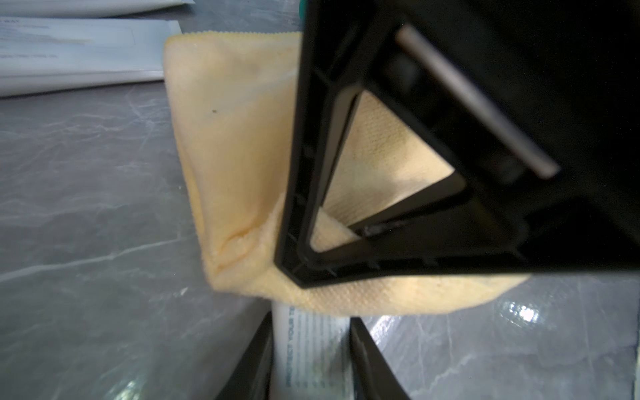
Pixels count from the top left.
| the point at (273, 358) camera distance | 3.2 inches |
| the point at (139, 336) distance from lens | 3.5 inches |
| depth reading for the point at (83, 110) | 4.6 inches |
